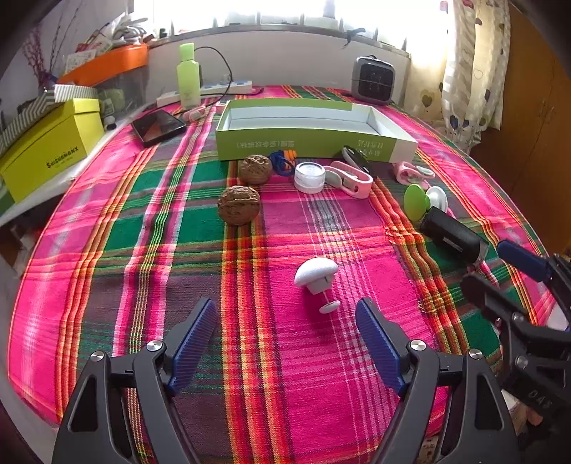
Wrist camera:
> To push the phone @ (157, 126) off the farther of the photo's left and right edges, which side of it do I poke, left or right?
Left.
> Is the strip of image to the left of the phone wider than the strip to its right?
No.
